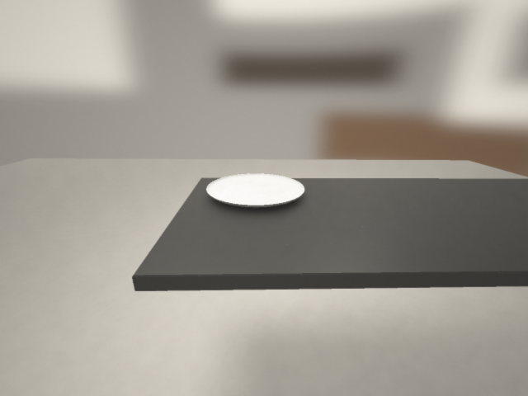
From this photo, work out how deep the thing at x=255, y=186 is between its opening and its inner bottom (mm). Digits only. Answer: 18
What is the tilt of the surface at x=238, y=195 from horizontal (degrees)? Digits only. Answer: 0
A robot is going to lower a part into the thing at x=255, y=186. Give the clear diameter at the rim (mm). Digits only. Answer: 262
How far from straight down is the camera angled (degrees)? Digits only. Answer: 69
